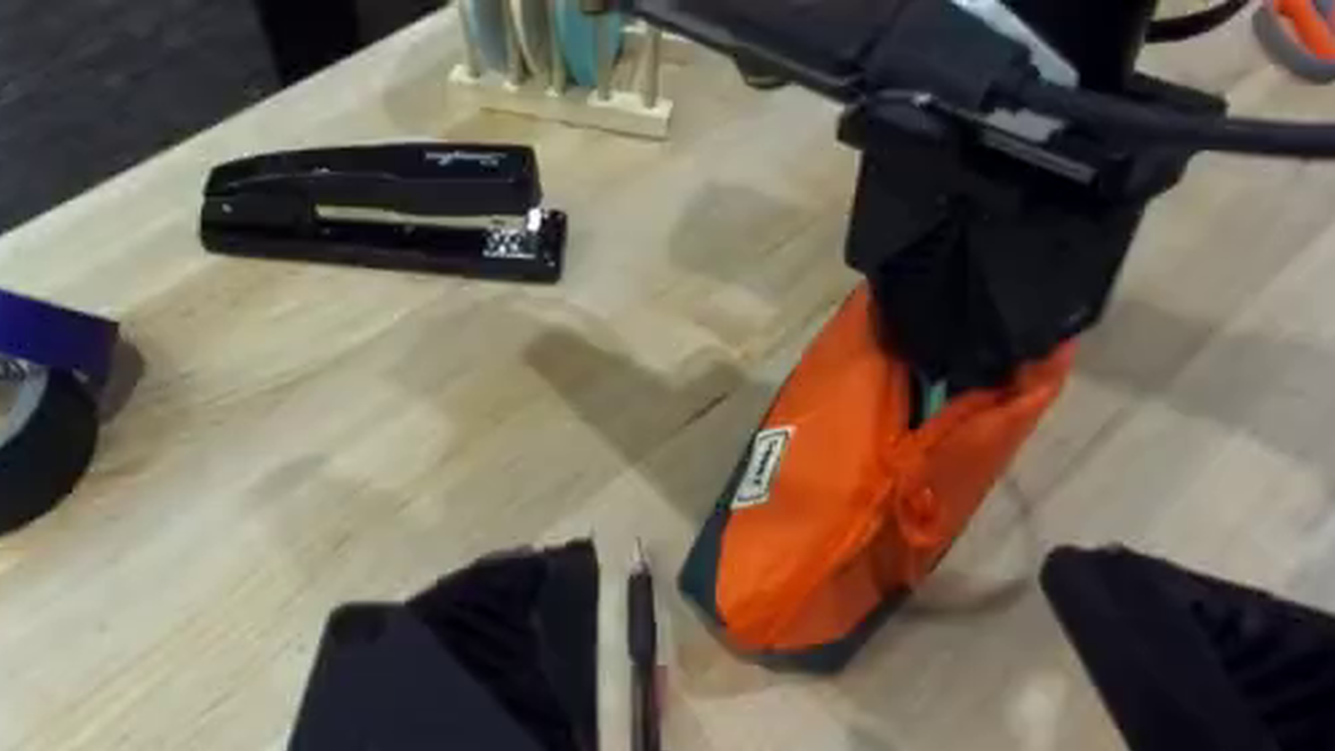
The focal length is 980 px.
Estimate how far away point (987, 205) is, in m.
0.312
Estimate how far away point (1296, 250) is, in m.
0.516
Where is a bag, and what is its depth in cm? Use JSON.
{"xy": [864, 500], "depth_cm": 33.6}
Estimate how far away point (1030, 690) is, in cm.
39.6
